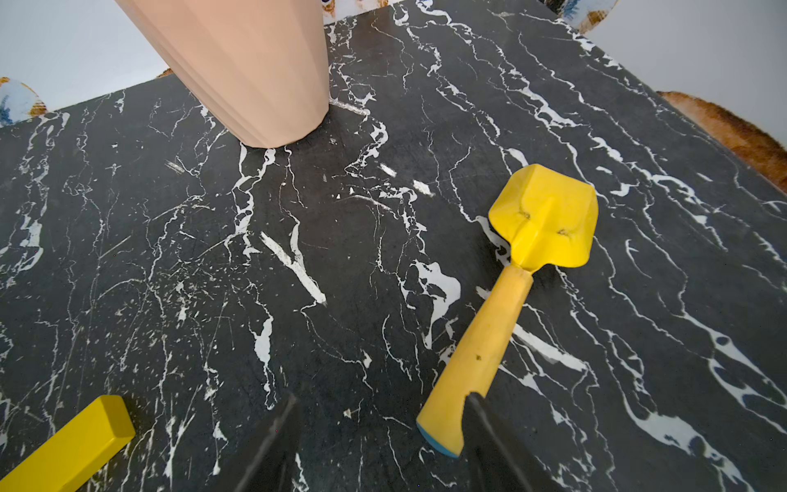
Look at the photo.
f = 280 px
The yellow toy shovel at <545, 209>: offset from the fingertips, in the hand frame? Right: 0.106 meters, then up: 0.029 meters, then forward: 0.112 meters
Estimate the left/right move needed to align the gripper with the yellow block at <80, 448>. Left: 0.171 meters
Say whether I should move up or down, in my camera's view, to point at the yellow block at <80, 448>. Down
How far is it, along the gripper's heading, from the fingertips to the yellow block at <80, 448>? About 0.028 meters
